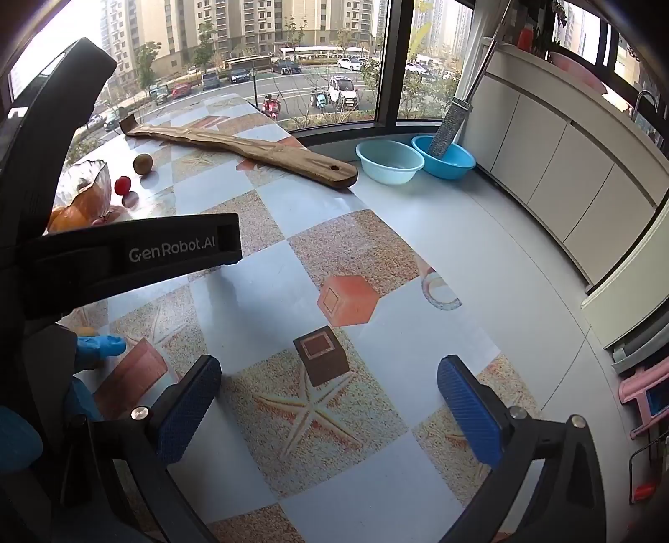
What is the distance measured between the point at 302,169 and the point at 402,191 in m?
1.035

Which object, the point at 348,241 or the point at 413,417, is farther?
the point at 348,241

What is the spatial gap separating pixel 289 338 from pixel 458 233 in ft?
3.418

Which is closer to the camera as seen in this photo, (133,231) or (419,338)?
(133,231)

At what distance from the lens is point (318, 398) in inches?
4.15

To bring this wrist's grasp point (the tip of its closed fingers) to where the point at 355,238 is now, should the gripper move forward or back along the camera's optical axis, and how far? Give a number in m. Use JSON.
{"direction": "forward", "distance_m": 0.026}

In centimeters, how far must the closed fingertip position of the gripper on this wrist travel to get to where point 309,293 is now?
3.5

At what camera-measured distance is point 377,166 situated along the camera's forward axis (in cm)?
103.7

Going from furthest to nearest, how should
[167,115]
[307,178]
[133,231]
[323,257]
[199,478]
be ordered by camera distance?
[167,115], [307,178], [323,257], [199,478], [133,231]

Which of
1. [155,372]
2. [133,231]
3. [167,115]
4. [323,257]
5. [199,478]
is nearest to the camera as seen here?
[133,231]

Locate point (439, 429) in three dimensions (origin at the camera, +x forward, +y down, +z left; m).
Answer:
(0.094, 0.064, -0.050)

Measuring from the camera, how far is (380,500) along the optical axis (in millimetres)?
78

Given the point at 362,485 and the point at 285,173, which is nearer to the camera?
the point at 362,485

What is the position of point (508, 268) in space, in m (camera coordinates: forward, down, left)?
(0.875, -0.069, -0.749)

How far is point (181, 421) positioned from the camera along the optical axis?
6.9cm

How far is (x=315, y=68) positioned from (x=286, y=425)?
150.4cm

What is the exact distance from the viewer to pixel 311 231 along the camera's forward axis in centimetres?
16.0

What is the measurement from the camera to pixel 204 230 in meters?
0.088

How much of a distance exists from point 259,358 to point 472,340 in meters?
0.108

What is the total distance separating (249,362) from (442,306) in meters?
0.103

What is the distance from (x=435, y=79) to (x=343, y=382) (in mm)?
1782

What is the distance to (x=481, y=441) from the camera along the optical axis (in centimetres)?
6.3

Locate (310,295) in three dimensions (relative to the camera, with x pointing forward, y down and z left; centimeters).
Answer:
(13.5, 0.5, 0.9)

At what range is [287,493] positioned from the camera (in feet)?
0.265

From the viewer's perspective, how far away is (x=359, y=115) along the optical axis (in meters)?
1.165

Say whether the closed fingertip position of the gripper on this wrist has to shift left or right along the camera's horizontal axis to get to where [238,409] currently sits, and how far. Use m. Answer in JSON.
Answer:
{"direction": "left", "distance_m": 0.042}

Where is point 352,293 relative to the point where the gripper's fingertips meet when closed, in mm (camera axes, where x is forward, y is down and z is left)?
(5, -32, -12)
